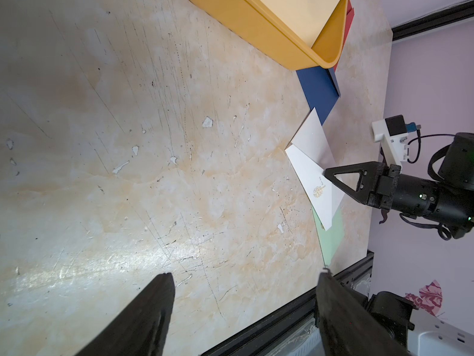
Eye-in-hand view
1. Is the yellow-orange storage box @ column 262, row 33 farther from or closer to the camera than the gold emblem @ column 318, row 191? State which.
closer
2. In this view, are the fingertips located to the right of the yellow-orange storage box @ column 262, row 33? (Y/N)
N
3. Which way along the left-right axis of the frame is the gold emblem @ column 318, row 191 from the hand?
right
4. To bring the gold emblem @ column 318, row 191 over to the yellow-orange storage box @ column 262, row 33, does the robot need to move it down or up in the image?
up
